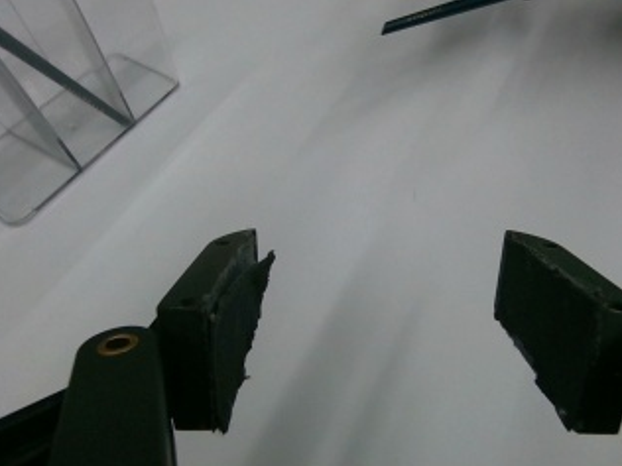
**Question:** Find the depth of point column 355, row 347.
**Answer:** 19.1cm.

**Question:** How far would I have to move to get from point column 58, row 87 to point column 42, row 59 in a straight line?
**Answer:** 1.5cm.

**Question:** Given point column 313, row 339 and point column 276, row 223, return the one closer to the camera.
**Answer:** Point column 313, row 339.

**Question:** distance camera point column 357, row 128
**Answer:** 25.8cm.

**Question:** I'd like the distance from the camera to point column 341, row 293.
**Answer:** 20.4cm.

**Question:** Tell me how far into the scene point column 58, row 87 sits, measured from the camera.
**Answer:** 20.6cm.

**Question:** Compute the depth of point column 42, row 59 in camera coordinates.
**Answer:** 19.4cm.

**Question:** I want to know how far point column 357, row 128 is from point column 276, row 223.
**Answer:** 8.1cm.

